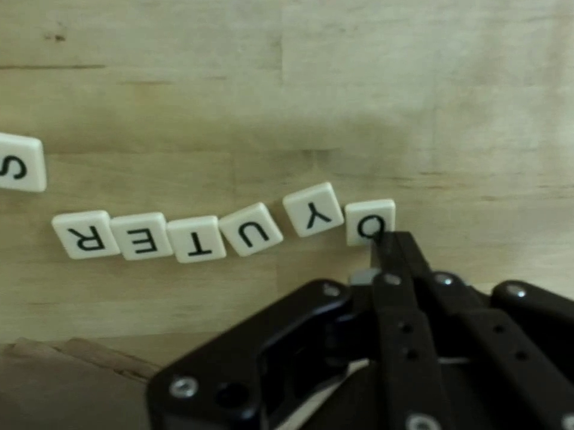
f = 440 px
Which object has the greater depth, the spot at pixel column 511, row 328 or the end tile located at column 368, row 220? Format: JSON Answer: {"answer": "end tile located at column 368, row 220"}
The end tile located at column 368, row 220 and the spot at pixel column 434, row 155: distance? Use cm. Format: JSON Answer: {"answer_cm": 3.4}
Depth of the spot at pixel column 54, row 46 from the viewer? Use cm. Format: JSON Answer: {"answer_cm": 12.6}
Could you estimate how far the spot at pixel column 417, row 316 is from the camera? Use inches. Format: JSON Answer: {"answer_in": 3.9}
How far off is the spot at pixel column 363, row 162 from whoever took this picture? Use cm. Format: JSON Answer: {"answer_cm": 15.4}
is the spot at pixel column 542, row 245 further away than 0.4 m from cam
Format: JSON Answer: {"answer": false}
